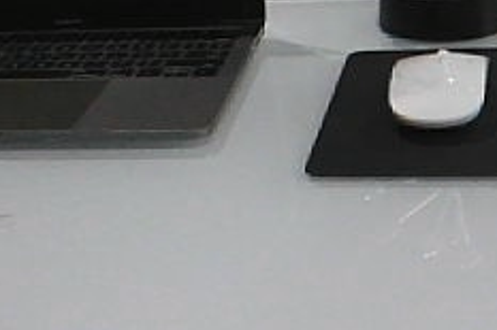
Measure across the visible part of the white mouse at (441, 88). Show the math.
Physical span ≈ 5.6 cm
Endpoints: (389, 88), (483, 88)
Apparent span = 483 - 389 = 94 px
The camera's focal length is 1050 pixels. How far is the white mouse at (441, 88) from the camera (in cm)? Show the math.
Distance = focal length * physical span / apparent span = 1050 * 5.6 / 94 = 62.6 cm
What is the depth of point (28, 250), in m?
0.526
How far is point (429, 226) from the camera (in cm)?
52.4
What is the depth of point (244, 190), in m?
0.572
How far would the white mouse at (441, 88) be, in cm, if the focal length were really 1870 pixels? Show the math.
Distance = focal length * physical span / apparent span = 1870 * 5.6 / 94 = 111.4 cm
